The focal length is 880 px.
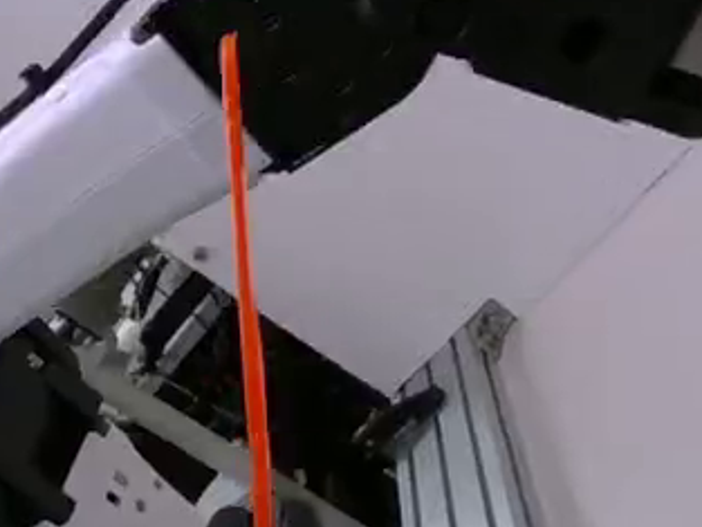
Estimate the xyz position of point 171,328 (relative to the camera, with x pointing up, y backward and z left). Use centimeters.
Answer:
(-15.0, -202.1, 41.8)

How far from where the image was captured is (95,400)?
0.383 m

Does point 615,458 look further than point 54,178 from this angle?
Yes

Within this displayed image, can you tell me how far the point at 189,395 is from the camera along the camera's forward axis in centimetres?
195.8

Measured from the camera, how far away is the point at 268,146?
23.4cm

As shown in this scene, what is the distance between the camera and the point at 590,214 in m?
0.857

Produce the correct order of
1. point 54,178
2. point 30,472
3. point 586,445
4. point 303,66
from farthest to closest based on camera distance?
point 586,445
point 30,472
point 54,178
point 303,66

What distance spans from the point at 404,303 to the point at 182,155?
67.1 centimetres

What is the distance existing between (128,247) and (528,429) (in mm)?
581

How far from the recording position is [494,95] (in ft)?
2.637

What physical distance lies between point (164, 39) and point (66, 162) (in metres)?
0.056

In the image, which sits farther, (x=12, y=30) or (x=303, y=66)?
(x=12, y=30)

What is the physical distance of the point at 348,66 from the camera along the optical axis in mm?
217

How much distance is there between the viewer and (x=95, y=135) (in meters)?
0.246

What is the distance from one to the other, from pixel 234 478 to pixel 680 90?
3.719ft

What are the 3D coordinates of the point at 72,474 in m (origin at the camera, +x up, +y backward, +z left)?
(-0.089, -0.363, 0.117)

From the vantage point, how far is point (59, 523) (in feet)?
1.151

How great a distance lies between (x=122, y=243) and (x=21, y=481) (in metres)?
0.125

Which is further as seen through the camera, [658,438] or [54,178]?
[658,438]

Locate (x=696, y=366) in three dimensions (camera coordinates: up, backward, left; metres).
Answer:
(-0.074, -0.667, -0.248)

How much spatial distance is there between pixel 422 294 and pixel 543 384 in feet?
0.507

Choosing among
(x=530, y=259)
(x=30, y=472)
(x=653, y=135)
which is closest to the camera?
(x=30, y=472)

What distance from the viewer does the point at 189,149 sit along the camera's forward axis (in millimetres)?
241
